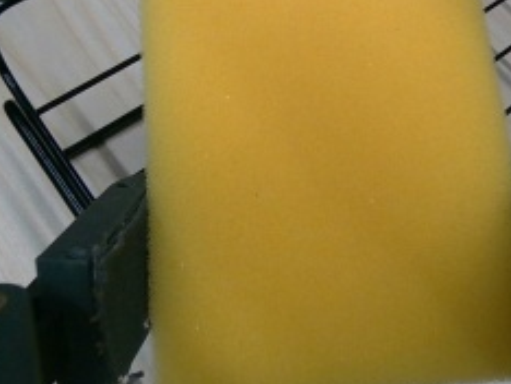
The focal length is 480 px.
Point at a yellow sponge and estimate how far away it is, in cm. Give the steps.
Pixel: (339, 258)
Edge pixels: (149, 164), (506, 133)
Apparent span = sqrt((506 - 149)**2 + (164 - 133)**2) = 358 px
True span ~ 6.6 cm
Distance from the camera = focal length * true span / apparent span = 480 * 6.6 / 358 = 8.8 cm
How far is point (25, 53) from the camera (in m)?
0.189
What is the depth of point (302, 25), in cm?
8.9
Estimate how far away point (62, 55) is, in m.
0.190
